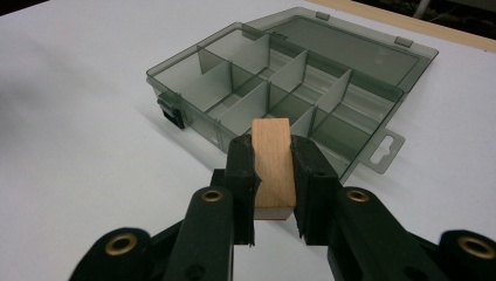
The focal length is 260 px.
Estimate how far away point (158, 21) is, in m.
0.39
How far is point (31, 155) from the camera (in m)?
0.23
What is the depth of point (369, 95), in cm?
24.3
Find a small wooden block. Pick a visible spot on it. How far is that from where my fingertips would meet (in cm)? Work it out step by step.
Where the fingertips would meet: pixel (267, 155), depth ≈ 11.2 cm
Small wooden block: pixel (271, 163), depth ≈ 8.5 cm
Ahead = object depth - fingertip depth = 8.5 - 11.2 = -2.7 cm
Right of the fingertips ≈ -0.1 cm
Down from the fingertips ≈ 0.1 cm
Total distance = √(ahead² + right² + down²) = √((-2.7)² + (-0.1)² + 0.1²) = 2.7 cm
